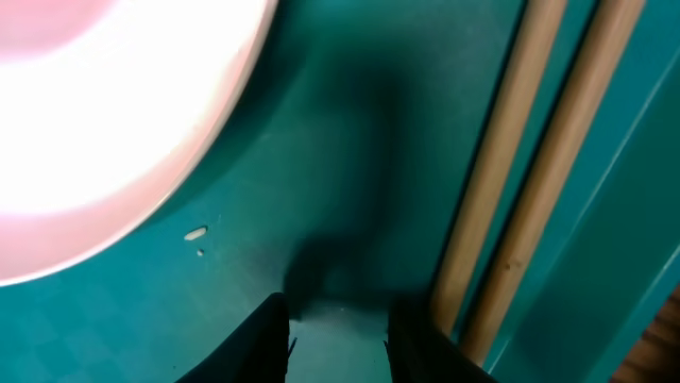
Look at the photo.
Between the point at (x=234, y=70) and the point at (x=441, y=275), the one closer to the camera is the point at (x=234, y=70).
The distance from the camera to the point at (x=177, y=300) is 106 mm.
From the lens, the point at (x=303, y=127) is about 89 mm away.
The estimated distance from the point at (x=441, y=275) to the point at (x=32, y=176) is 115 mm.
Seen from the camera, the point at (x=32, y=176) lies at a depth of 93 mm.
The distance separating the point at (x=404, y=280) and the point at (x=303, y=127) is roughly 50 mm.
